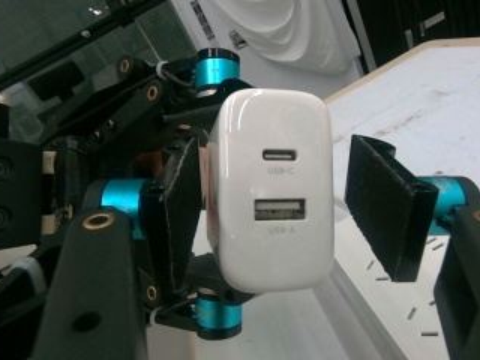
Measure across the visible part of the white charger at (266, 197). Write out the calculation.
Physical size ≈ 5.8 cm
Edges: (264, 88), (269, 291)
Size in the image = sqrt((269 - 264)^2 + (291 - 88)^2) = 203 px
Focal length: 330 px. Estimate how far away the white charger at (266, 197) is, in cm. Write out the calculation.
Distance = focal length * physical size / size in the image = 330 * 5.8 / 203 = 9.4 cm
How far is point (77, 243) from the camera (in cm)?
6.8
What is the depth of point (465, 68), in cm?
44.1
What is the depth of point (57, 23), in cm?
197.0
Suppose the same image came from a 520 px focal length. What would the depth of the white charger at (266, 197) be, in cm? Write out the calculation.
Distance = focal length * physical size / size in the image = 520 * 5.8 / 203 = 14.9 cm
